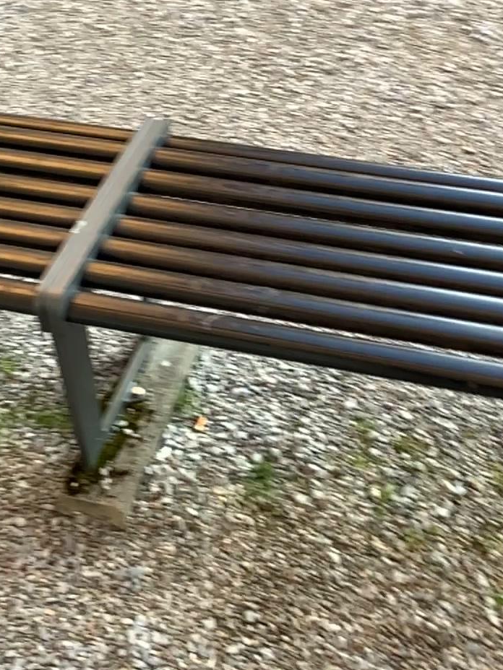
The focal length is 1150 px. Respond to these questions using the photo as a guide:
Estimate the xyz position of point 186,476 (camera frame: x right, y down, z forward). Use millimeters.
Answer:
(-116, 246, 2046)

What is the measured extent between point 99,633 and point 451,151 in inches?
60.8

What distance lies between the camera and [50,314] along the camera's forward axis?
1.68 meters

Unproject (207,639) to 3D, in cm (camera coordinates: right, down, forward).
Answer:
(-7, 46, 181)

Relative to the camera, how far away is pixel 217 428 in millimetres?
2133

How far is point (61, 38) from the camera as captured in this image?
336cm

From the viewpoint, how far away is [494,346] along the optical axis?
1599 millimetres

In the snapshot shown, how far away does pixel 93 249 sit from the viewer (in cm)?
174

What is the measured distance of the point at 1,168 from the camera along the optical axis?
1928 mm

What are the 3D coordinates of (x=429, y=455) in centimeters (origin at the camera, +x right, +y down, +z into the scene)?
(31, 21, 208)

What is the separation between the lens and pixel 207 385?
2203mm

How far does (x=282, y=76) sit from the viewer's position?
3.15m

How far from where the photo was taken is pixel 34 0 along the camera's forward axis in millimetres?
3551
